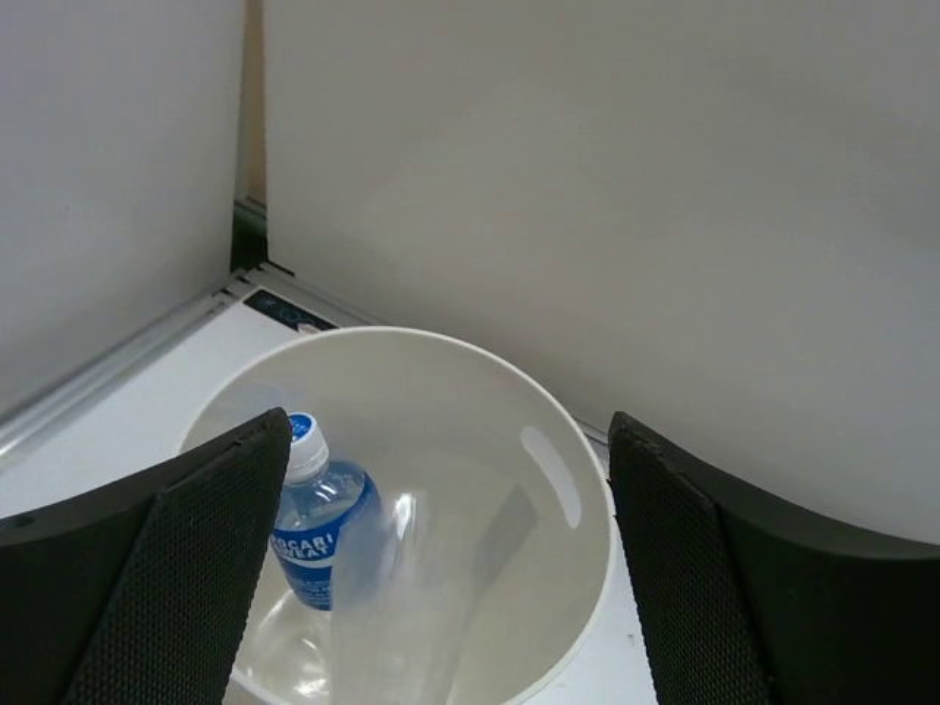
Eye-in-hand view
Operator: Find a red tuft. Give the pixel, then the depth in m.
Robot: I can't tell, because I don't see any red tuft.
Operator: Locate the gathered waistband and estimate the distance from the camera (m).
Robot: I don't see any gathered waistband in this image.
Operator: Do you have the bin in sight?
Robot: yes
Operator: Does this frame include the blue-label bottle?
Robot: yes
